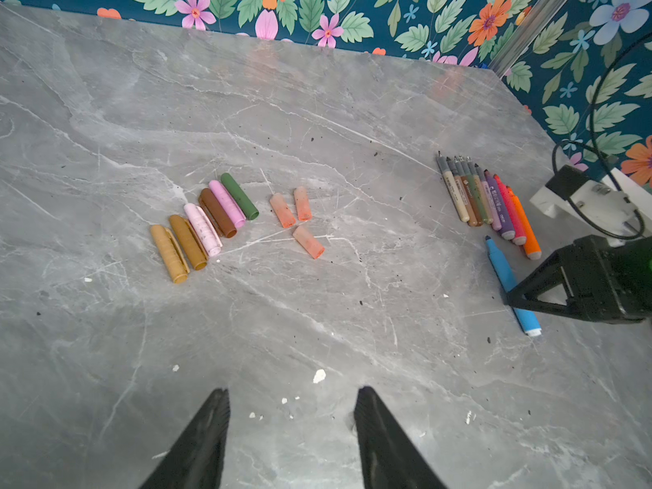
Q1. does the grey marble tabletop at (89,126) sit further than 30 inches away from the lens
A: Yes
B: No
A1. B

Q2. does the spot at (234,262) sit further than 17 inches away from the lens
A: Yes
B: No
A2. B

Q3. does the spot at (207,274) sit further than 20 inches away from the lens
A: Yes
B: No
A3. B

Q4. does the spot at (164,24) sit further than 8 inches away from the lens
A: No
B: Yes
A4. B

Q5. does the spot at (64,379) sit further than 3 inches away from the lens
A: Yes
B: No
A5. A

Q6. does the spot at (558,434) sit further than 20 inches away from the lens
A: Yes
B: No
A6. B

